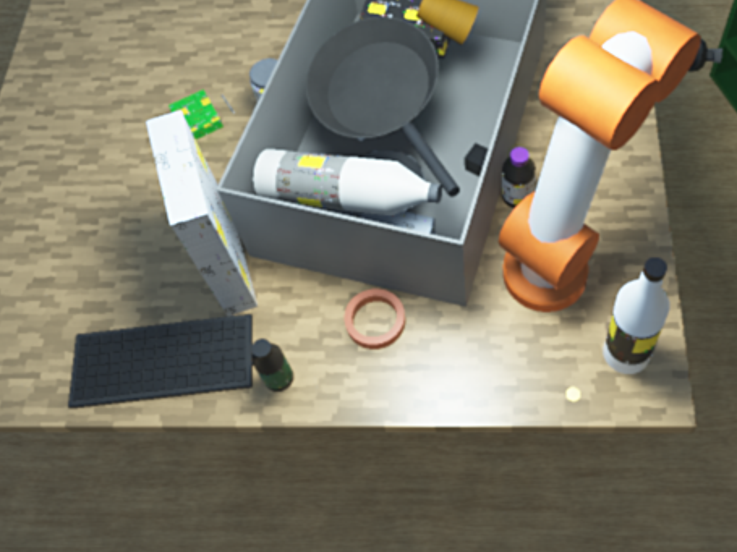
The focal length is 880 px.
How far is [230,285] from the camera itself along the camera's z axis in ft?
4.790

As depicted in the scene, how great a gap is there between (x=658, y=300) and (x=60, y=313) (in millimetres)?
1013

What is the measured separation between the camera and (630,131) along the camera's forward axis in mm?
1166

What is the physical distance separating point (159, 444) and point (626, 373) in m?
1.166

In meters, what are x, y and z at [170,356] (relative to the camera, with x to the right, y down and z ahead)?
(-0.327, 0.134, 1.509)

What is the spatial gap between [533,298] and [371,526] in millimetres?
769

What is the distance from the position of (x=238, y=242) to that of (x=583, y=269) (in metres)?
0.606

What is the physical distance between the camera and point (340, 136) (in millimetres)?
1690

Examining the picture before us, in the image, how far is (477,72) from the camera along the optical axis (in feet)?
5.656

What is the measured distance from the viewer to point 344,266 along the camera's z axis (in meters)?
1.506

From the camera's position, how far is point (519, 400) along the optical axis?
1.411 meters

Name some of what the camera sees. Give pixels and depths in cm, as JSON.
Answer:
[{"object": "bottle", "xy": [340, 182], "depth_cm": 142.2}, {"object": "cup", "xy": [447, 15], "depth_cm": 152.9}, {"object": "keyboard", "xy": [162, 361], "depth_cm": 150.3}]

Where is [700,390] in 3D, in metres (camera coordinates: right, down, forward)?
(0.767, 0.267, 2.000)

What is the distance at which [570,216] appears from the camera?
1292 mm

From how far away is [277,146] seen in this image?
1.587m

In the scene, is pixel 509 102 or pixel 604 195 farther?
pixel 604 195
